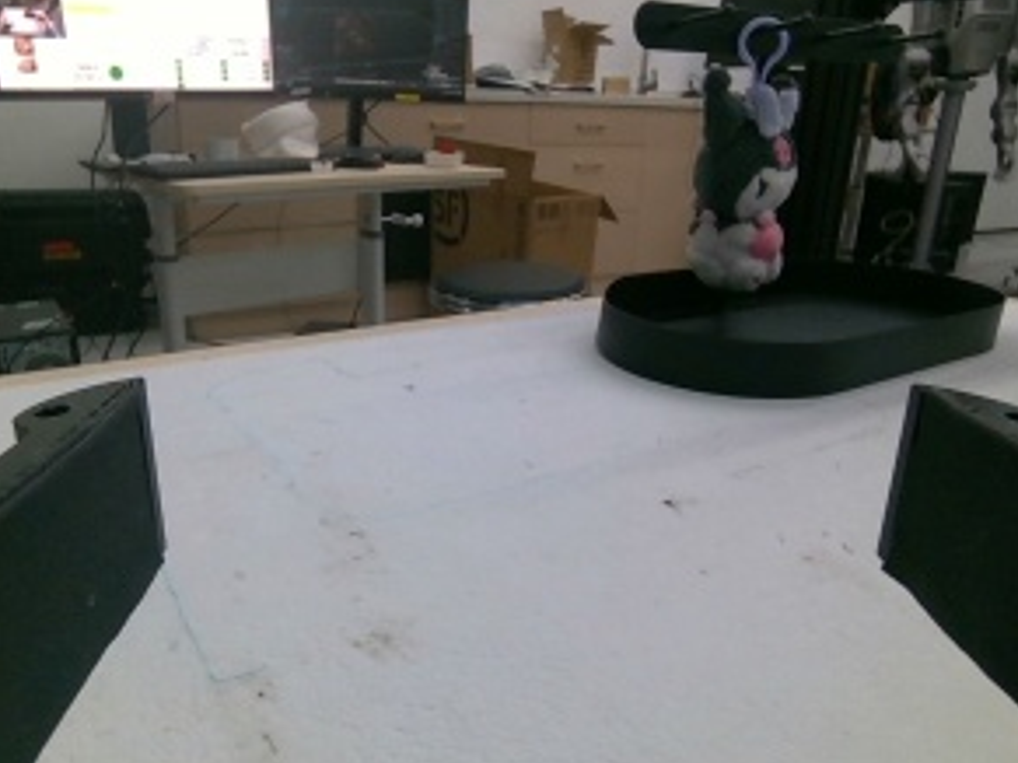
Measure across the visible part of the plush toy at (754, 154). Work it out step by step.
Actual size ≈ 5.6 cm
Edges: (704, 149), (795, 159)
Size in pixels = √((795 − 704)² + (159 − 149)²) = 92 px
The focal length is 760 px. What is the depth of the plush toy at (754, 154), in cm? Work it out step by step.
Depth = focal length × actual size / size in pixels = 760 × 5.6 / 92 = 46.3 cm
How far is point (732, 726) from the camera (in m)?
0.190
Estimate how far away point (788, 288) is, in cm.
63.8
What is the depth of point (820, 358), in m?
0.414
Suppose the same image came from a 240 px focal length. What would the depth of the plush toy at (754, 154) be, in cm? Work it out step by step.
Depth = focal length × actual size / size in pixels = 240 × 5.6 / 92 = 14.6 cm
